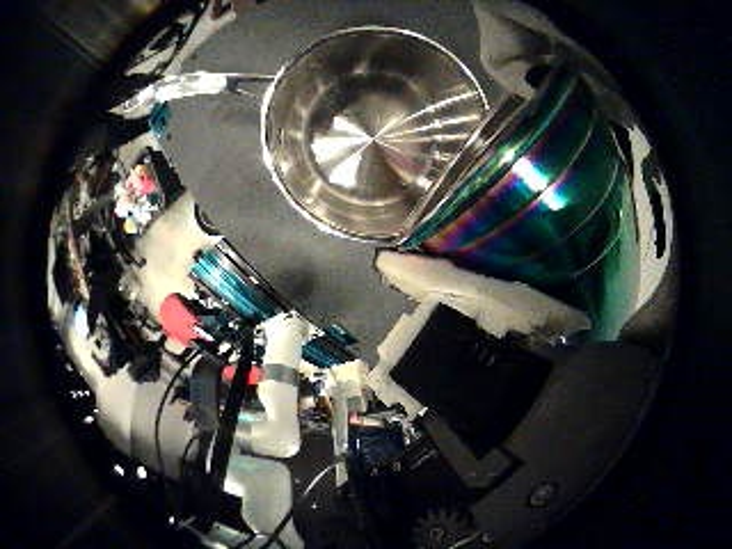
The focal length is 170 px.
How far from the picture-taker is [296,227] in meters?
0.227

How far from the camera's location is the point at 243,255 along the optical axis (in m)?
0.244

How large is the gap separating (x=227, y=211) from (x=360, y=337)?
1.100ft

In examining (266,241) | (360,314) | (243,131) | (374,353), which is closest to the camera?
(243,131)

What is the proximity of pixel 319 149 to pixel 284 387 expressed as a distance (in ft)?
1.447

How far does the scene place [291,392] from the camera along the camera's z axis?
1.082ft

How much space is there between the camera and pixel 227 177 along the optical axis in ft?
0.584

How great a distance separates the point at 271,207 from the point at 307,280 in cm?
12.5

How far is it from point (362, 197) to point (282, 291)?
0.213 metres

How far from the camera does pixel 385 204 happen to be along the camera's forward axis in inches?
6.64

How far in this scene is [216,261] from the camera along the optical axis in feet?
1.098

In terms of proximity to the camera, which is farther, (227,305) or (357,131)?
(227,305)

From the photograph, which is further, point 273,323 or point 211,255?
point 273,323

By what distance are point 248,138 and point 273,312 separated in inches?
15.86

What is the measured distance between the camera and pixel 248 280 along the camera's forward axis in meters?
0.371

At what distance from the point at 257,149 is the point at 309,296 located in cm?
23.4

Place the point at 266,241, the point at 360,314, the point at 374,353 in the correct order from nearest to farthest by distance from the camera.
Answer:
1. the point at 266,241
2. the point at 360,314
3. the point at 374,353

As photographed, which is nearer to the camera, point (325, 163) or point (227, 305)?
point (325, 163)

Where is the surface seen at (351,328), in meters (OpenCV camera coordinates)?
(-0.029, 0.118, 0.347)

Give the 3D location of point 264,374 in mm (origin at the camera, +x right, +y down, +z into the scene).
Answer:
(-240, 247, 343)

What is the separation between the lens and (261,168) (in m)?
0.180

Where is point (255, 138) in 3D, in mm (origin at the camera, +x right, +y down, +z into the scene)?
(-134, -159, 158)

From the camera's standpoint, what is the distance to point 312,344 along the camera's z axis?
56.2 cm
